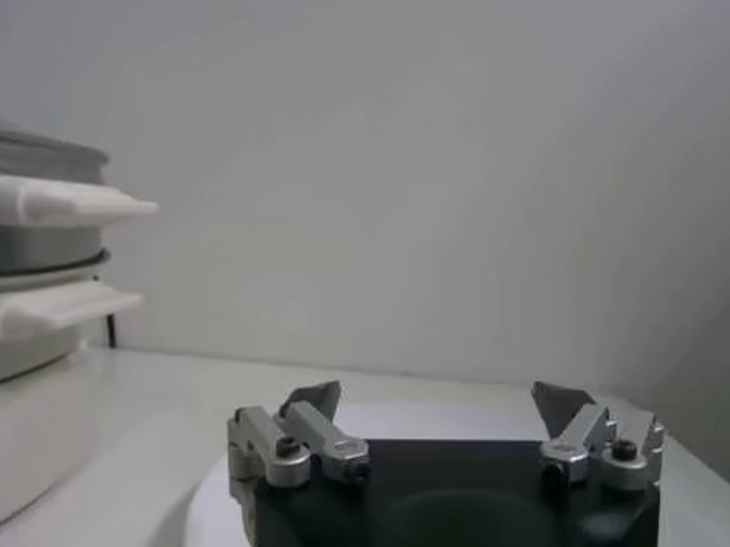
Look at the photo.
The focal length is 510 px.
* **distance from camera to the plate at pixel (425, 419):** 461 millimetres.
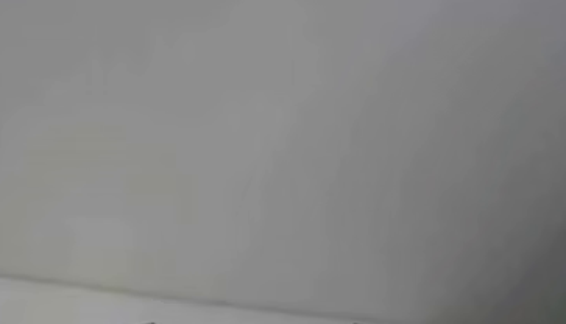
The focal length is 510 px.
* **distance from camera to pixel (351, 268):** 629 millimetres.
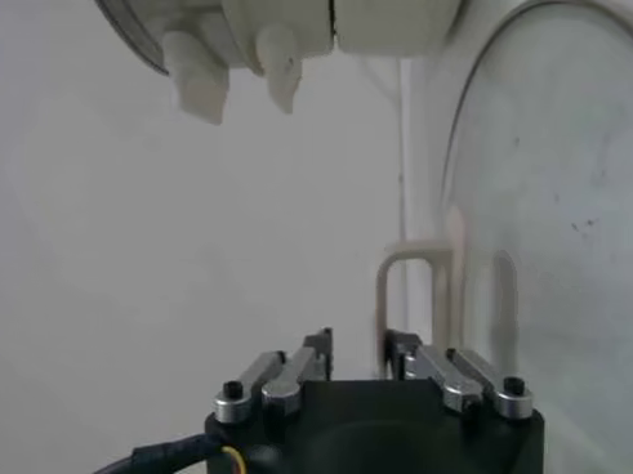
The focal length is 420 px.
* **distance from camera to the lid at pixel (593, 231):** 135 millimetres.
